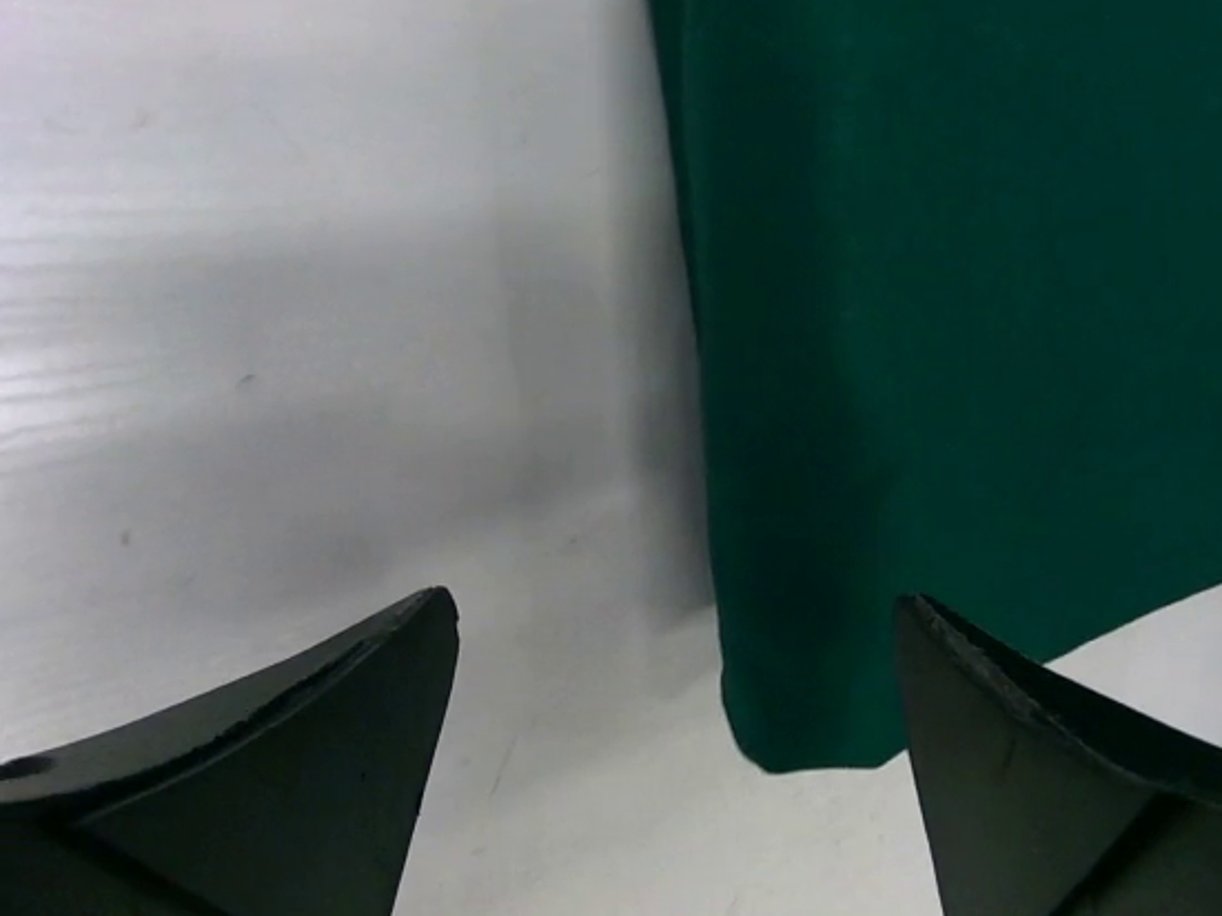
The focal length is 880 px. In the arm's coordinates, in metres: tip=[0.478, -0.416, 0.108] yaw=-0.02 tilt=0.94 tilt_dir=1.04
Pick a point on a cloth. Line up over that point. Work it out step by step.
Cloth: at (1052, 242)
Where the gripper would land: (508, 547)
Offset right in the image ≈ 0.112 m
Offset up in the image ≈ 0.075 m
Image right, in the arm's axes = (cos(yaw), sin(yaw)) = (cos(-0.02), sin(-0.02)) = (1.000, -0.020)
Image up, in the arm's axes = (-sin(yaw), cos(yaw)) = (0.020, 1.000)
Move = offset right × image right + offset up × image up = 0.112 × (1.000, -0.020) + 0.075 × (0.020, 1.000) = (0.114, 0.073) m
Target = tip + move = (0.478, -0.416) + (0.114, 0.073) = (0.592, -0.343) m
Distance to move = √(0.114² + 0.073²) = 0.135 m
Lined up before the move (within 0.02 m)? 0.135 ≥ 0.02, so no
